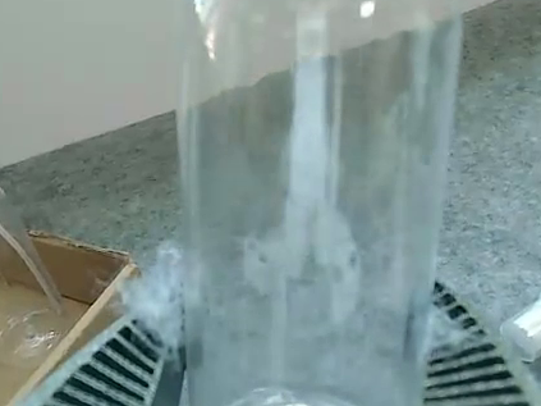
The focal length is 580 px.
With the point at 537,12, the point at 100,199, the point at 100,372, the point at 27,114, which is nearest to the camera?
the point at 100,372

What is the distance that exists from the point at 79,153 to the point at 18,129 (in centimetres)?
4.9

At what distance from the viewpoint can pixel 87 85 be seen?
1.407 ft

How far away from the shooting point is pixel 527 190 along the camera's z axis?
12.53 inches

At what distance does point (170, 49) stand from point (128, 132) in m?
0.072

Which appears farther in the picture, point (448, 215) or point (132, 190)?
point (132, 190)

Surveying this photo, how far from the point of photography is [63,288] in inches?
11.61

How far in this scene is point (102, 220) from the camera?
0.355 meters

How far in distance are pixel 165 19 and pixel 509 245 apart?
0.284 m

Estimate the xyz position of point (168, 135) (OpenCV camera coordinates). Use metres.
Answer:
(-0.077, -0.051, 0.431)

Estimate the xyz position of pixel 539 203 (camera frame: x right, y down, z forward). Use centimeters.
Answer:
(13.7, 0.0, 30.9)

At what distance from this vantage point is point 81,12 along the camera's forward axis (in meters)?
0.402

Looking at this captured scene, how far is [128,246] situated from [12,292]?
0.068m

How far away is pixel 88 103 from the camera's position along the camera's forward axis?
435 mm

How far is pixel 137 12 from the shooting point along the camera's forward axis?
41.7cm

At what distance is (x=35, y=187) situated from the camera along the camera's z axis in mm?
401

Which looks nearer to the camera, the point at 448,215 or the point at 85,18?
the point at 448,215
